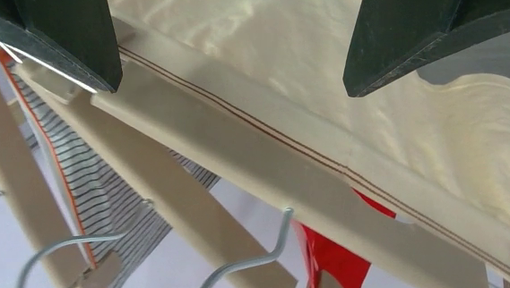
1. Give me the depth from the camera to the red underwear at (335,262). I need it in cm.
Roughly 25.6 centimeters from the viewpoint.
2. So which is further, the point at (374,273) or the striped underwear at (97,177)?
The point at (374,273) lies farther out.
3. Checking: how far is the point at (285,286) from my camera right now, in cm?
20.4 centimeters or so.
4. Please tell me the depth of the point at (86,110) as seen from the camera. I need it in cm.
18.4 centimeters or so.
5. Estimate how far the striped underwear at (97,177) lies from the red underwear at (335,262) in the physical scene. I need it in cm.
Looks like 18.8 centimeters.
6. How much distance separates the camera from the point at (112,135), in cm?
19.0 centimeters.
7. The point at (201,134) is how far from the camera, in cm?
Around 16.3 centimeters.
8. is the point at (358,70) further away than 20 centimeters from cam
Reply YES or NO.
NO
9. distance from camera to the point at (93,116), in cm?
Approximately 18.5 centimeters.
